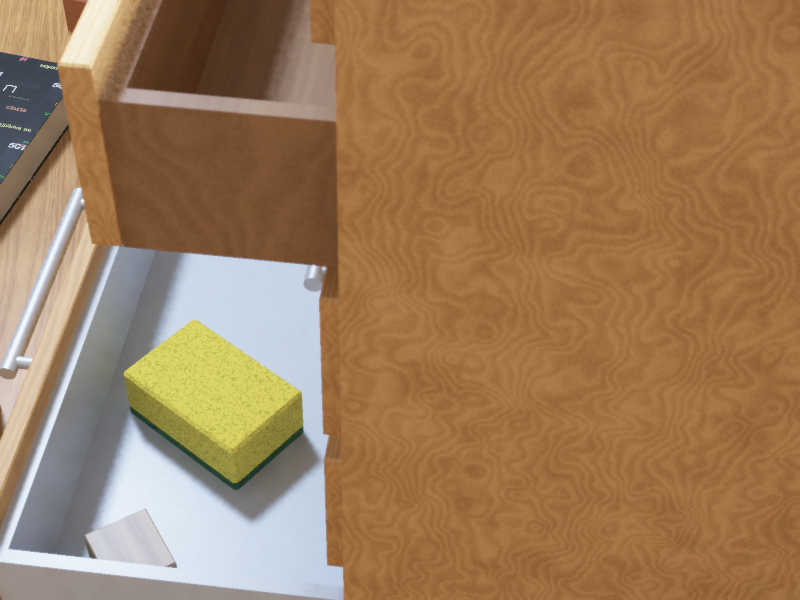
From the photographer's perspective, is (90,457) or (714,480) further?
(90,457)

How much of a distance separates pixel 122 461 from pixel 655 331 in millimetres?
449

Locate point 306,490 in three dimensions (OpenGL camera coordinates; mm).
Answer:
(-57, -117, -852)

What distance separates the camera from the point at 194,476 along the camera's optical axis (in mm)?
857

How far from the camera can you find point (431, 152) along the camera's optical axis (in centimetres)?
46.3

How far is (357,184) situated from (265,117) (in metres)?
0.044

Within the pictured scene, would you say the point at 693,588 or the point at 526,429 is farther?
the point at 693,588

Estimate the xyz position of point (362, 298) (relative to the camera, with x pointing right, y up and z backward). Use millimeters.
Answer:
(-14, 1, -519)

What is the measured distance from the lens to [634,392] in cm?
53.9

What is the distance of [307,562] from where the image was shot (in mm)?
816

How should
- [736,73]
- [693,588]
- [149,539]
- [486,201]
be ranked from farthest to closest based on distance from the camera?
1. [149,539]
2. [693,588]
3. [486,201]
4. [736,73]

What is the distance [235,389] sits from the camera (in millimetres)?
854

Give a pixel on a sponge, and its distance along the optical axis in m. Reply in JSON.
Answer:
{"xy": [215, 403], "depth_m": 0.846}

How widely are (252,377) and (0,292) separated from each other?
9.21 inches

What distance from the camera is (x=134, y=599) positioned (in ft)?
2.437

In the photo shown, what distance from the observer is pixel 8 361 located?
2.804 feet

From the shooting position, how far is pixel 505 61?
0.433 meters

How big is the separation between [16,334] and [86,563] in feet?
0.646
